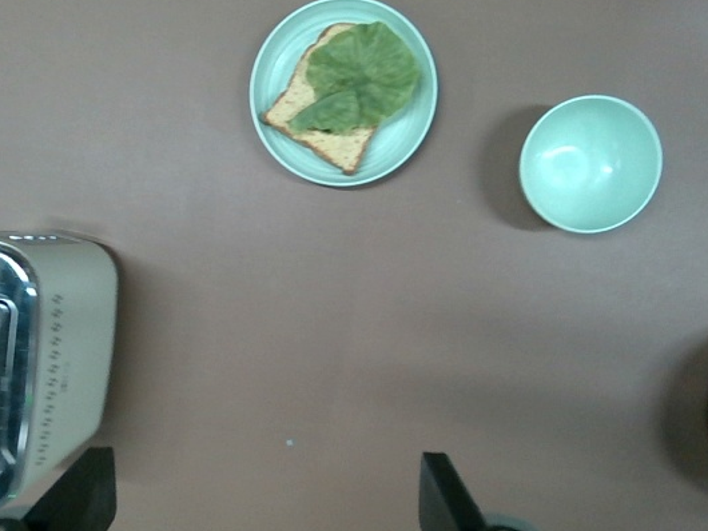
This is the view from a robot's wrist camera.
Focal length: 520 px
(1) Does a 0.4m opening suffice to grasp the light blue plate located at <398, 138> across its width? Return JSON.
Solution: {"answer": true}
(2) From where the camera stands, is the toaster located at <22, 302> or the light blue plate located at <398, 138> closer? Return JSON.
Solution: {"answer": "toaster"}
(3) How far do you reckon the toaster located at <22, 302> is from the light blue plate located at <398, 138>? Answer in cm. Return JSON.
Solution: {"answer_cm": 40.7}
